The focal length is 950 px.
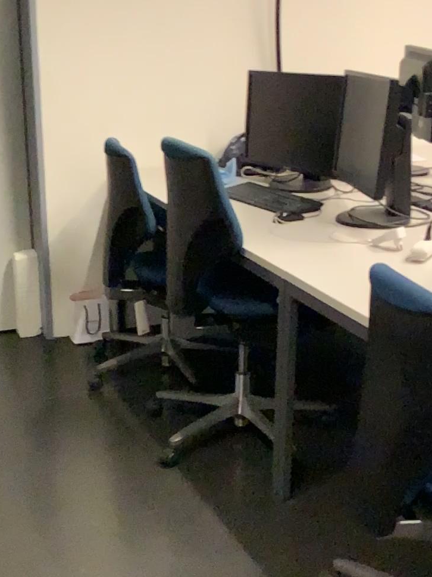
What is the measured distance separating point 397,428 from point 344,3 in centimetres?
287

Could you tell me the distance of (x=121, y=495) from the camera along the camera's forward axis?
2.91 metres

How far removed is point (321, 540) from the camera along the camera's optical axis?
2.68 meters

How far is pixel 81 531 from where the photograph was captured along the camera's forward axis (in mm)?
2706

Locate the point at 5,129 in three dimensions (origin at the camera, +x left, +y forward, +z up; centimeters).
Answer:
(90, 404, 68)

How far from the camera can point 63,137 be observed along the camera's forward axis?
3970 mm

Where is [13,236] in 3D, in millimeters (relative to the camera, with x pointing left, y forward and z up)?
(891, 4148, 230)

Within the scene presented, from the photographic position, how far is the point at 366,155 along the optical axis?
9.85ft

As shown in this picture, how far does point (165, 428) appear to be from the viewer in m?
3.29

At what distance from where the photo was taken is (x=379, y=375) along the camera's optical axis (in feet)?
6.49

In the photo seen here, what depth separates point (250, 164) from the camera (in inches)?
151

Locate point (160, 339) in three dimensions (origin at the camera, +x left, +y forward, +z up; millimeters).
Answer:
(182, 3138, -169)

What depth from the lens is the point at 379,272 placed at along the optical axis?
202 centimetres
